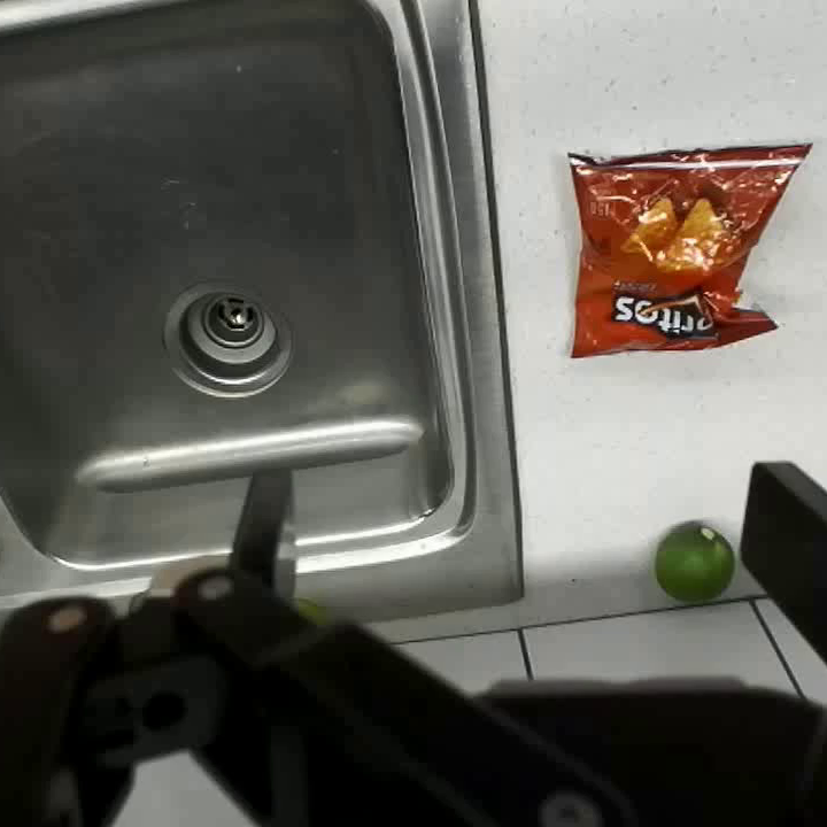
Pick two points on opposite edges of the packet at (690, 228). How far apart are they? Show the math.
Actual size ≈ 12.5 cm
Opposite edges: (687, 150), (695, 349)
Size in pixels = sqrt((695 - 687)^2 + (349 - 150)^2) = 199 px
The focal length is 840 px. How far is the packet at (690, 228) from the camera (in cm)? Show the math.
Distance = focal length * actual size / size in pixels = 840 * 12.5 / 199 = 52.8 cm
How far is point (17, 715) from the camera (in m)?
0.090
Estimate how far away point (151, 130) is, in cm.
63.4
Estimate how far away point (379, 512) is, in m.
0.705
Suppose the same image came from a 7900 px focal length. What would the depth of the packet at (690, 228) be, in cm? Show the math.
Distance = focal length * actual size / size in pixels = 7900 * 12.5 / 199 = 496.2 cm
